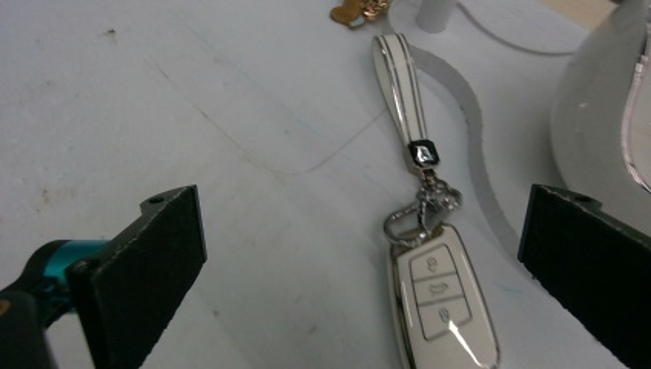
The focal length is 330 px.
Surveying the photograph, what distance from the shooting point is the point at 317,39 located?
22.3 cm

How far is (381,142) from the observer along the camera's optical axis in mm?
192

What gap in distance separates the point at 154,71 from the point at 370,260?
172 mm

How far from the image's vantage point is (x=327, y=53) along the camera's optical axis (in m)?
0.22

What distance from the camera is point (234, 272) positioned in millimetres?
158

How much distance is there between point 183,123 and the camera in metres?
0.19

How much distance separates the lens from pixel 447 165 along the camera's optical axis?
189 mm

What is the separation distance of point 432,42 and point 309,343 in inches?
7.35

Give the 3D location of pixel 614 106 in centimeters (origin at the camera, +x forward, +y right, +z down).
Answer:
(11.9, 10.4, -2.8)

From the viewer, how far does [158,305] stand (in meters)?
0.07

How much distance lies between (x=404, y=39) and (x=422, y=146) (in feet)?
0.23

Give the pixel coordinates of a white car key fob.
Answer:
(441,300)

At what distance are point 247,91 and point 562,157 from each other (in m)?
0.17

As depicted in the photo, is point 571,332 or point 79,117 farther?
point 79,117

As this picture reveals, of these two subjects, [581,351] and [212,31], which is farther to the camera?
[212,31]

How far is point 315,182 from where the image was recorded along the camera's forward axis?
0.590 ft

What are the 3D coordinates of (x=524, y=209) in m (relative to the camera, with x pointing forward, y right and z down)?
(0.166, 0.100, 0.013)

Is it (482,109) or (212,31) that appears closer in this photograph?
(482,109)
